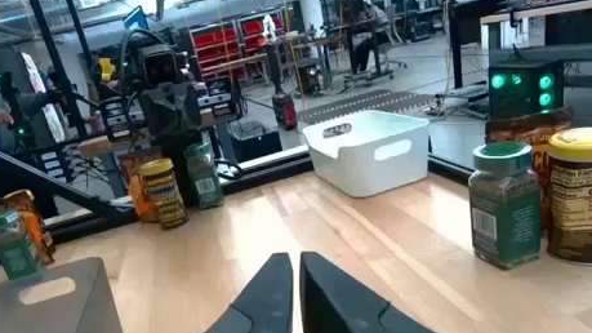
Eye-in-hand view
- If a printed copy of the photo were rotated by 180 degrees once, where would the lid at pixel 588,143 be, left or right?
1) left
2) right
- 1
- Suppose I mirror this picture across its horizontal axis. Would the lid at pixel 588,143 then appear on the right or left?
1) right
2) left
- 1
